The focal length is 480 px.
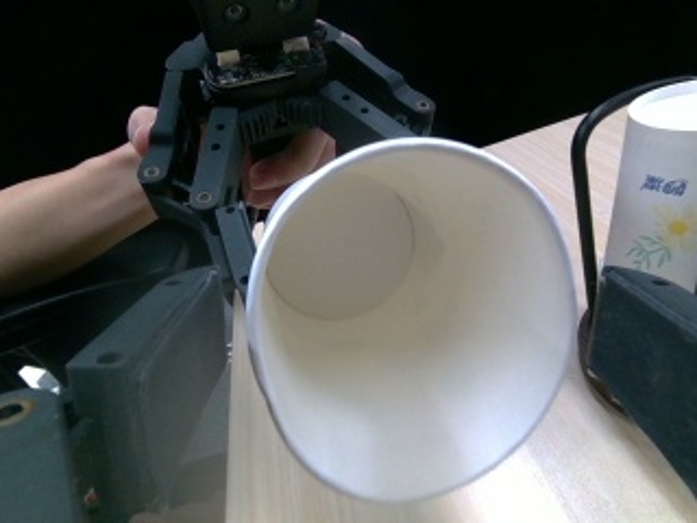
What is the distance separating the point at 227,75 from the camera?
0.607 feet

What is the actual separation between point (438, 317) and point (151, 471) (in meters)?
0.089

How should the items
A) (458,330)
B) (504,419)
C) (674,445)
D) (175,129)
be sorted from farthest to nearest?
1. (175,129)
2. (458,330)
3. (504,419)
4. (674,445)

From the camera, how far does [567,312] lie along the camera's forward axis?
9.7 cm

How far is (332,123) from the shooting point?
18.9 cm

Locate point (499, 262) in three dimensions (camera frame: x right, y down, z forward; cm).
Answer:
(3.7, 0.0, 11.4)

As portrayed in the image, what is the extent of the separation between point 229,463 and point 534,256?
219 millimetres

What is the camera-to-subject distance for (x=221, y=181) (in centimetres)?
15.8

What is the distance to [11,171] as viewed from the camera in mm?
871

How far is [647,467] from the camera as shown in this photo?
19.7 centimetres

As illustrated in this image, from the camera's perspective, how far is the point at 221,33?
18.0cm

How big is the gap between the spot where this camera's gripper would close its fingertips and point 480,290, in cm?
2.4

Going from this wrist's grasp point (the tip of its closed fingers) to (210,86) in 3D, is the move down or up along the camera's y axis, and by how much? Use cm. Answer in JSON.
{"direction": "up", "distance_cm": 7.4}

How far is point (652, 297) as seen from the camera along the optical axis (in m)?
0.078

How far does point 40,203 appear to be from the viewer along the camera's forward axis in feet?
1.136

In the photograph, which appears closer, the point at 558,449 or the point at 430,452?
the point at 430,452

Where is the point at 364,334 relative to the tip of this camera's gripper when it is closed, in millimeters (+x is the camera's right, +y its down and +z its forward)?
(-8, 16, 35)

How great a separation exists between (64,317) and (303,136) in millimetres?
273

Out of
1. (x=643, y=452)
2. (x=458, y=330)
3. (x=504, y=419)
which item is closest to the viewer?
(x=504, y=419)

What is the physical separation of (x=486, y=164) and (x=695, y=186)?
11.5 cm

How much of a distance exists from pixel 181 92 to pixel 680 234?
0.635 ft

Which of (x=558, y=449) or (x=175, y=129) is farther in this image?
(x=558, y=449)

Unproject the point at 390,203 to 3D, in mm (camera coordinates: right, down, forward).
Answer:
(13, -17, 143)

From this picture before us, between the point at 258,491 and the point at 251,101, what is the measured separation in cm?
18.7

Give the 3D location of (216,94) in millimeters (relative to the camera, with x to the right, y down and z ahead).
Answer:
(-50, -64, 183)

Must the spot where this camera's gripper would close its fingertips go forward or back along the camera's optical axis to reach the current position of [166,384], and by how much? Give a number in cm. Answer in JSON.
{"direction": "back", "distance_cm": 4.1}

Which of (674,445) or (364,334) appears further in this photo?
(364,334)
